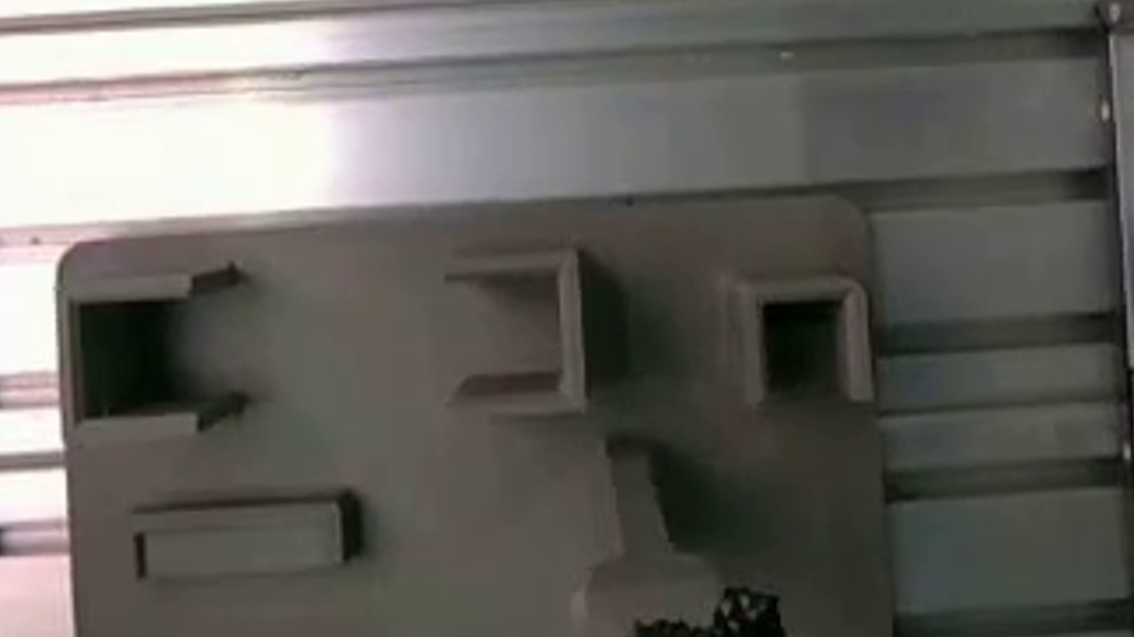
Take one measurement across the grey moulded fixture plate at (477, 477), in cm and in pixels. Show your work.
True span: about 21.8 cm
Edge pixels: (73, 569), (886, 508)
Span in the image = sqrt((886 - 73)^2 + (569 - 508)^2) = 815 px
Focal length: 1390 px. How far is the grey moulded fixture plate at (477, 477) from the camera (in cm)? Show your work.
Distance = focal length * true span / span in the image = 1390 * 21.8 / 815 = 37.2 cm
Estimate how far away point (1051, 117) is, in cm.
38.3
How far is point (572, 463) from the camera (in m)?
0.370
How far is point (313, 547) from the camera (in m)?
0.358
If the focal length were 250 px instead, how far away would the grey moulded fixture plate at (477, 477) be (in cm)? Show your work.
Distance = focal length * true span / span in the image = 250 * 21.8 / 815 = 6.7 cm
